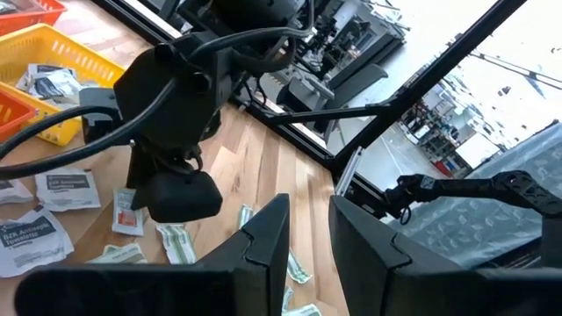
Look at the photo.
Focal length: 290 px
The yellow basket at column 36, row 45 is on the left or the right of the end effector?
left
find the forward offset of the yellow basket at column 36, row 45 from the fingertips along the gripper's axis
29.3cm
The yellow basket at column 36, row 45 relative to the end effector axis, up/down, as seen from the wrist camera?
7.1cm up
